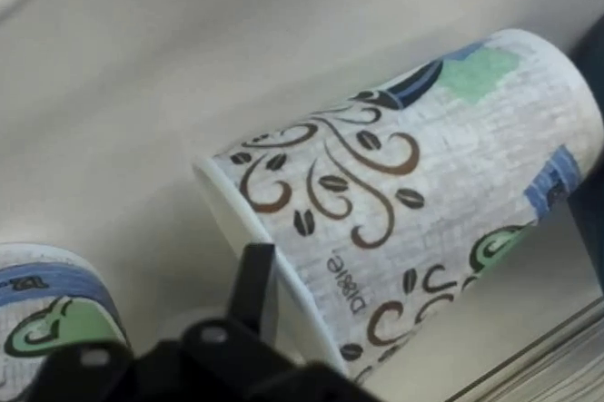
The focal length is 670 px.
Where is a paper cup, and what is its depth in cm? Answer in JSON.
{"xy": [391, 190], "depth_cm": 18.4}
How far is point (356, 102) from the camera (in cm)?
20.6
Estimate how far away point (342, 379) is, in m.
0.10
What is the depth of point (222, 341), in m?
0.11
